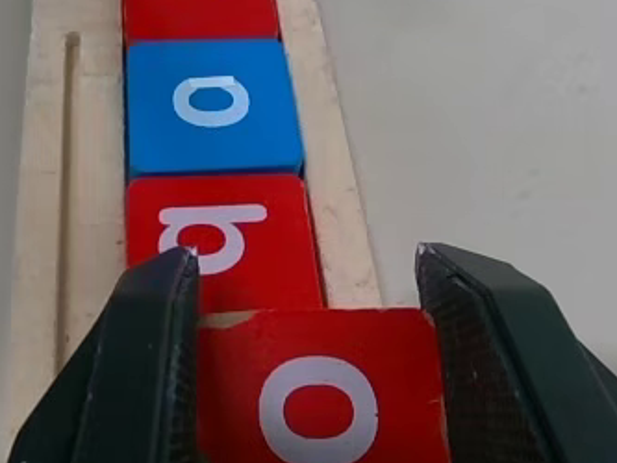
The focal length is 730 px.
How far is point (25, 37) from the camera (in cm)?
15.0
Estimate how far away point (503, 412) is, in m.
0.069
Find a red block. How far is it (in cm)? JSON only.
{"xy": [245, 223], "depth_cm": 11.8}
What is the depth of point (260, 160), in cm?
12.5
